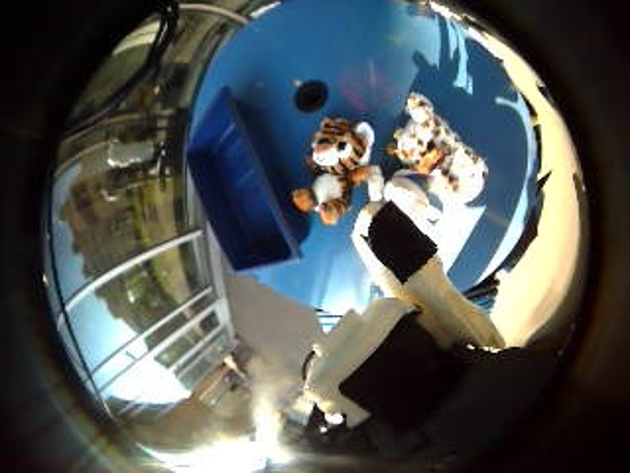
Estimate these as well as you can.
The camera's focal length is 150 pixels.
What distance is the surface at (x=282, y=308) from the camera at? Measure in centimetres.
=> 177.2 cm
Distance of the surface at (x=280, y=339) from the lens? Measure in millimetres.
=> 2148 mm
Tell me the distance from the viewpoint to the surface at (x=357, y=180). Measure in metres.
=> 0.214 m
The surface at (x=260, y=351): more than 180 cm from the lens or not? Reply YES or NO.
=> YES
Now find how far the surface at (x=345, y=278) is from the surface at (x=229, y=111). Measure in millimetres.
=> 435 mm
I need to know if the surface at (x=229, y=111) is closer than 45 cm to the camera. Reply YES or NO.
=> YES
